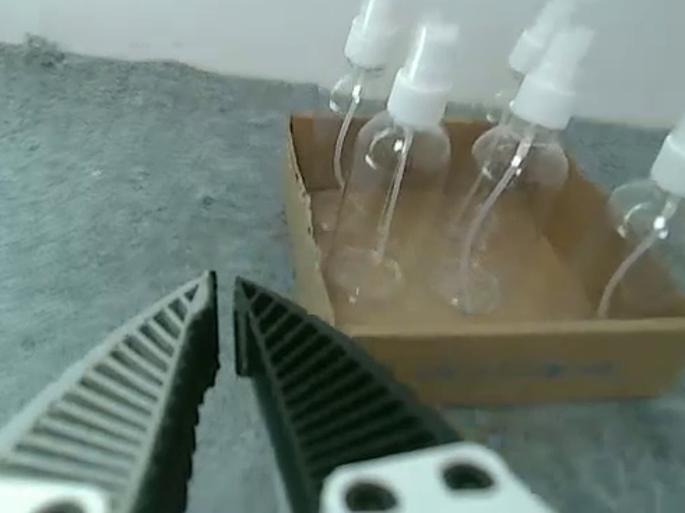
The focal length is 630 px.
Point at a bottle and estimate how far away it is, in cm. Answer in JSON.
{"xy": [498, 201], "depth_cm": 28.1}
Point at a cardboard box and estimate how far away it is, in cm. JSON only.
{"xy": [541, 348], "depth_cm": 24.7}
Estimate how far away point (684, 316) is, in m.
0.269
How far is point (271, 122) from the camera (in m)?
0.449
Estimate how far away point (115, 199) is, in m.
0.360
